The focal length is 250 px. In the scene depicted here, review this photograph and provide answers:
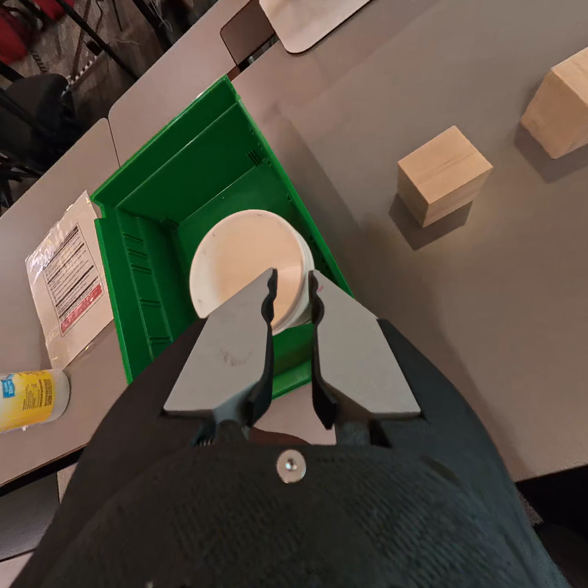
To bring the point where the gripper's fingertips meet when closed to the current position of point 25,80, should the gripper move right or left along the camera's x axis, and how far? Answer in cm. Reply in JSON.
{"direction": "left", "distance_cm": 142.8}

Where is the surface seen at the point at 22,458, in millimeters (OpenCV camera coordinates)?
(-470, 285, 427)

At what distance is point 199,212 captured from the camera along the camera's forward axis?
363mm

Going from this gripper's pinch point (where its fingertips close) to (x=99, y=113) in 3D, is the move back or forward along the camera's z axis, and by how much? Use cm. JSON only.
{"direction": "forward", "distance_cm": 180.6}

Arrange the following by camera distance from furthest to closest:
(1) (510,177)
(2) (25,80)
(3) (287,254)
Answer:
(2) (25,80) → (1) (510,177) → (3) (287,254)

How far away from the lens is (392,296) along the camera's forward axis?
251 millimetres

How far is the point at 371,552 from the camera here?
0.040 meters

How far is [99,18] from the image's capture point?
219.3 cm

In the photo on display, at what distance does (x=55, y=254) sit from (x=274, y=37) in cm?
54.7

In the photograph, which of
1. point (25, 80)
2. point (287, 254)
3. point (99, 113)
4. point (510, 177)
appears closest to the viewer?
point (287, 254)

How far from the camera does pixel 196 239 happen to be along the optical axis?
0.355 m

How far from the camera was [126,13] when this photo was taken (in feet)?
6.656

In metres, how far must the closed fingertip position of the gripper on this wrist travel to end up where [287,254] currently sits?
0.017

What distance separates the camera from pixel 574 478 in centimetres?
27.9

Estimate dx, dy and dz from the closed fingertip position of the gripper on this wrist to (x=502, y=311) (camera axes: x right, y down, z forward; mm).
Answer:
(183, 30, 64)

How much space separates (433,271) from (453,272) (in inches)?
0.66

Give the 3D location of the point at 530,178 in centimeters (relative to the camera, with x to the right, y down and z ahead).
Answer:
(21.4, -10.5, 22.4)

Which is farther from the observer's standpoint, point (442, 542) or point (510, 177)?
point (510, 177)

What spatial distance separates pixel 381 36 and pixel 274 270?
36.6 centimetres

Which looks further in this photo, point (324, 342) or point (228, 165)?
point (228, 165)

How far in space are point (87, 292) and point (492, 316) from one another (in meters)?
0.577

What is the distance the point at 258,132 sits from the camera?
0.698 ft

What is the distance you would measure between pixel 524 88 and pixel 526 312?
215 millimetres

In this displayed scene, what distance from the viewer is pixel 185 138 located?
0.276 meters

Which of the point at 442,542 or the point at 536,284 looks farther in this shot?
the point at 536,284

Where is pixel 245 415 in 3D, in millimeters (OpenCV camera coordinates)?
(-14, 35, 71)

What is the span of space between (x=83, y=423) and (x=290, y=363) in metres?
0.365
